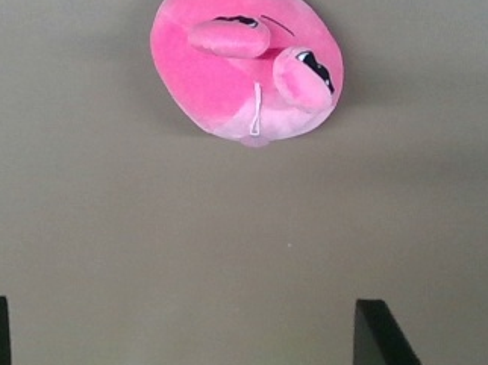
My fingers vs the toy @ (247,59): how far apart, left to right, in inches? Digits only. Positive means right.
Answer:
1.3
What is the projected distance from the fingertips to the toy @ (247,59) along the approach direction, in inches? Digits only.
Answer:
12.5
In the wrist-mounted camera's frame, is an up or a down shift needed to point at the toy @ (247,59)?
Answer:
up
